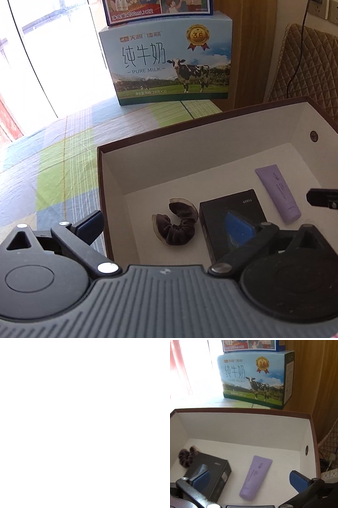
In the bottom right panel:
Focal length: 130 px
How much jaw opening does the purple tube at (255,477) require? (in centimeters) I'd say 3.6 centimeters.
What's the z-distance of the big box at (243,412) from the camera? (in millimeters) Its depth is about 250 millimeters.
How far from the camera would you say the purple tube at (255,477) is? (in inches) Roughly 9.7 inches from the viewpoint.
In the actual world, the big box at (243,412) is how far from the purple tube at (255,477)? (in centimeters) Straight line: 13.2 centimeters.
